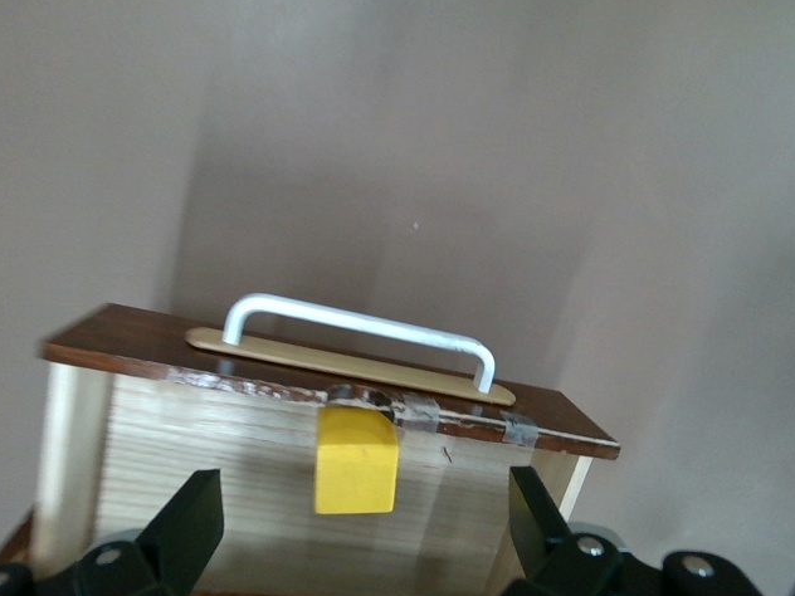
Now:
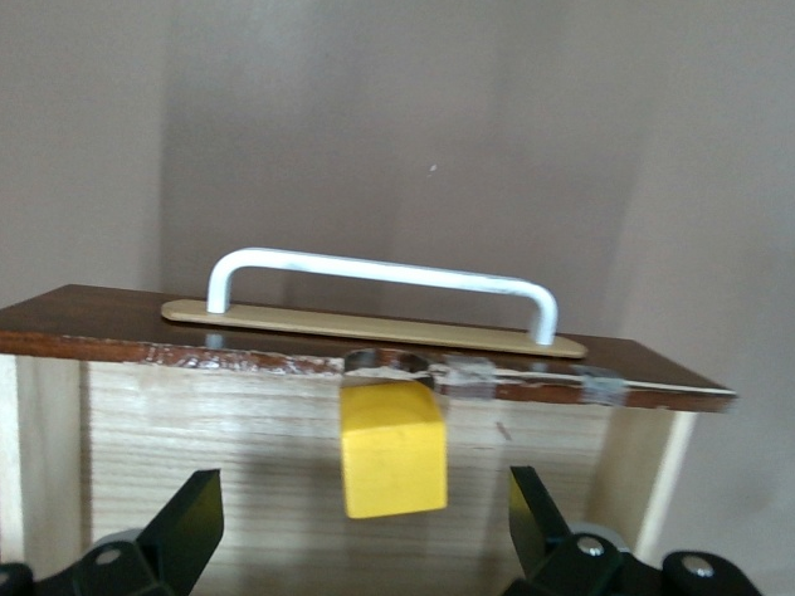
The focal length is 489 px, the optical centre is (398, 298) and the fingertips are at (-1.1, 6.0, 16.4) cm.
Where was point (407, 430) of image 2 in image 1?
[369, 449]
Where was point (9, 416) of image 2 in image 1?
[61, 408]
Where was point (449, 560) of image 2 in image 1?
[392, 555]
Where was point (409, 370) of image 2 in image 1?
[375, 403]
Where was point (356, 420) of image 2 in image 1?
[330, 437]
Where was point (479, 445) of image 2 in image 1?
[427, 464]
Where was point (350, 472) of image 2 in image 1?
[321, 477]
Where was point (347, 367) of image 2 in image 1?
[329, 398]
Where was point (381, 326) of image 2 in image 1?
[358, 365]
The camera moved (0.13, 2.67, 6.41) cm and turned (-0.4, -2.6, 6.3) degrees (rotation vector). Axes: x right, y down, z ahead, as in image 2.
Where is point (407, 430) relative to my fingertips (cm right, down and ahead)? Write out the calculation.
Match in image 1: (369, 449)
Lens distortion: small
Without the rotation = (369, 449) rotated by (0.4, 2.6, -6.3) degrees = (408, 446)
Parallax in y = 446 - 430 = 16 px
Pixels from centre = 446 - 298 = 148 px
Depth = (focal length · move down - pixels from centre · move ahead) / parallax = (489 · 2.67 - 148 · 6.41) / 16 = (1305.63 - 948.68) / 16 = 356.95 / 16 = 22.3 cm
Right of the camera = (x - centre x) · depth / focal length = (407 - 398) · 22.3 / 489 = 0.4 cm
Down from the camera = (y - centre y) · depth / focal length = (430 - 298) · 22.3 / 489 = 6.0 cm
From the fingertips = (right, down, depth) - fingertips = (0.4, 6.0, 22.3) - (-1.1, 6.0, 16.4) = (1.5, 0.0, 5.9) cm
Would the fingertips close on that exact spot? no
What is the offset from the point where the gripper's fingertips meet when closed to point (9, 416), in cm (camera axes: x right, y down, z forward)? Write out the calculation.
Match in image 1: (61, 408)
Lens distortion: small
Without the rotation = (61, 408) rotated by (0.4, 2.6, -6.3) degrees = (107, 435)
Parallax in x = 107 - 9 = 98 px
Pixels from centre = 107 - 398 = -291 px
Depth = (focal length · move right - pixels from centre · move ahead) / parallax = (489 · 0.13 - (-291) · 6.41) / 98 = (63.57 - (-1865.31)) / 98 = 1928.88 / 98 = 19.7 cm
Right of the camera ≈ -15.9 cm
Down from the camera ≈ 4.8 cm
From the fingertips = (right, down, depth) - fingertips = (-15.9, 4.8, 19.7) - (-1.1, 6.0, 16.4) = (-14.8, -1.2, 3.3) cm
Would the fingertips close on that exact spot? no
